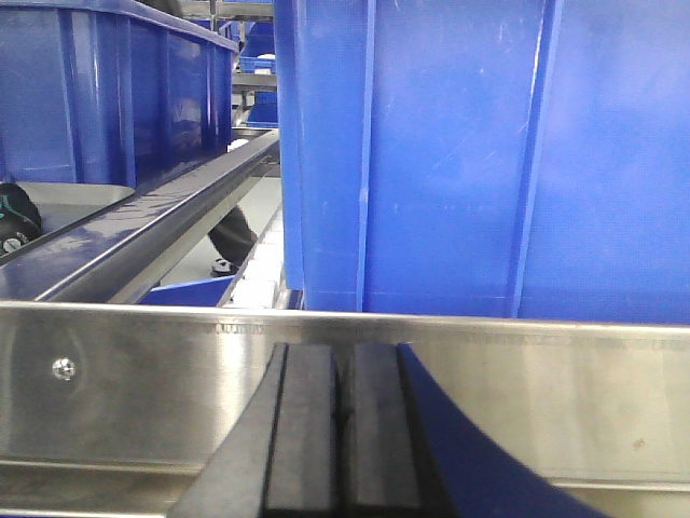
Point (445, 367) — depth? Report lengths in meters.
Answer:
That's 0.219 m.
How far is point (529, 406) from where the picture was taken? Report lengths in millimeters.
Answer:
I'd say 215 mm.
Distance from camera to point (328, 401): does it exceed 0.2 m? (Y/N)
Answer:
N
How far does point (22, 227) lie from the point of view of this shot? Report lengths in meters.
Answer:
Depth: 0.360 m.
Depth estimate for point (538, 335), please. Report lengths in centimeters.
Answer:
About 21.3 cm.
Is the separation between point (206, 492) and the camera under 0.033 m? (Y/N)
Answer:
N
